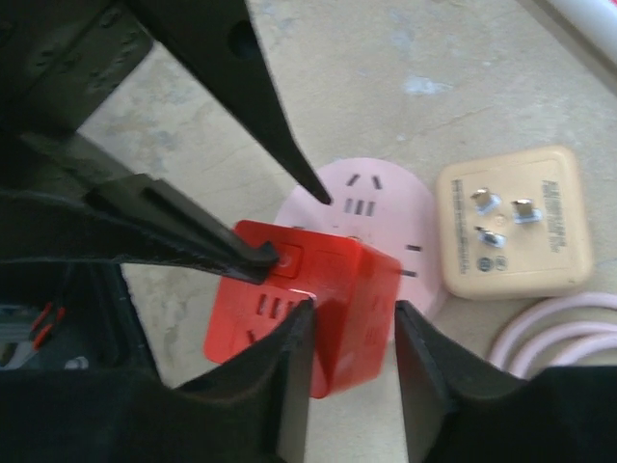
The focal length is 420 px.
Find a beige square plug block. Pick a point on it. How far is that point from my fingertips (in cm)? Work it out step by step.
Where the fingertips would meet: at (356, 311), depth ~ 14.8 cm
Beige square plug block: at (531, 260), depth ~ 15.7 cm
Forward = object depth - fingertip depth = 15.7 - 14.8 = 0.9 cm
Right of the fingertips ~ 6.6 cm
Down from the fingertips ~ -1.7 cm
Total distance = sqrt(forward**2 + right**2 + down**2) = sqrt(0.9**2 + 6.6**2 + (-1.7)**2) = 6.9 cm
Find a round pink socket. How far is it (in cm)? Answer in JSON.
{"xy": [380, 212], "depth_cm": 21.5}
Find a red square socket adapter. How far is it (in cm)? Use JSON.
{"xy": [332, 270], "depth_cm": 15.3}
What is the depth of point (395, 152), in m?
0.250
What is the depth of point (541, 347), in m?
0.200
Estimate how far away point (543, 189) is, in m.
0.160
